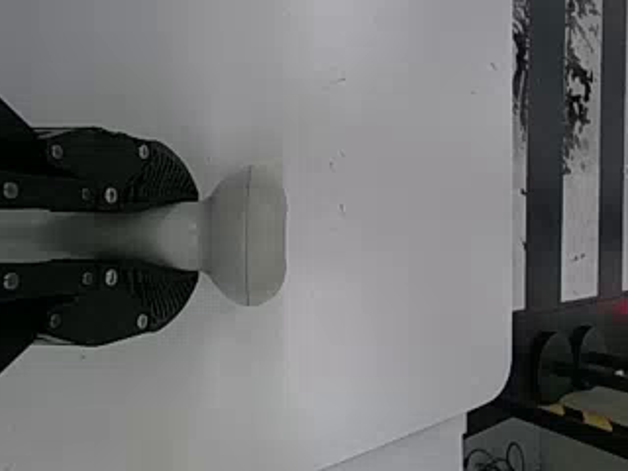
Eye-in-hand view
Which of these two is further from the camera: pixel [420, 18], pixel [309, 108]?
Answer:
Pixel [420, 18]
Which of these two is further from the camera: pixel [283, 73], pixel [601, 291]?
Answer:
Pixel [601, 291]
Which of these two is further from the camera: pixel [242, 366], pixel [385, 232]?
Answer:
Pixel [385, 232]
Pixel [336, 73] is how far from the camera? (Unit: millimetres)
Answer:
284 mm
Tell me the distance between pixel [601, 291] and pixel [283, 73]. (Unit: millimetres)
Answer:
2484 mm
how far between pixel [385, 232] and pixel [420, 18]
(Unit: millimetres)
Answer:
172 mm
how far apart pixel [336, 73] and pixel [242, 366]
(Unit: millimetres)
Answer:
196 mm
